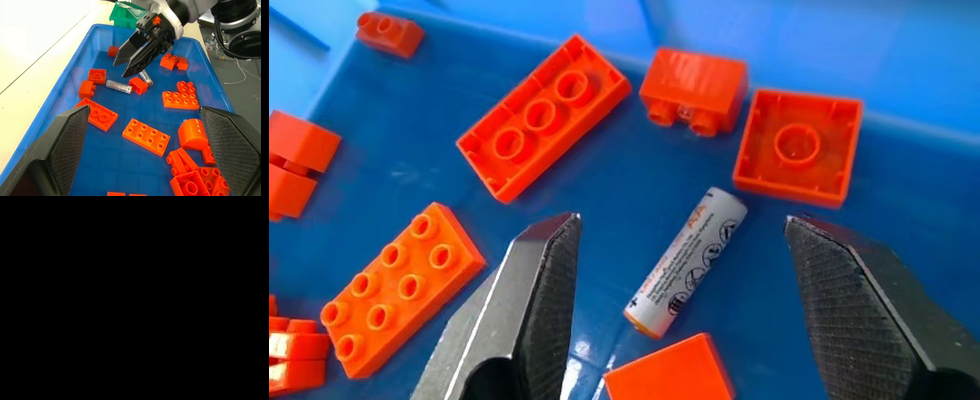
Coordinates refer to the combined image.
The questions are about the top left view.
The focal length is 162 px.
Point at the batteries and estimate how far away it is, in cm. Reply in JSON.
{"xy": [119, 86], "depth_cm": 27.0}
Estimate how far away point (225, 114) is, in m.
0.079
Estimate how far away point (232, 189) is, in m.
0.070
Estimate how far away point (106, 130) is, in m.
0.216
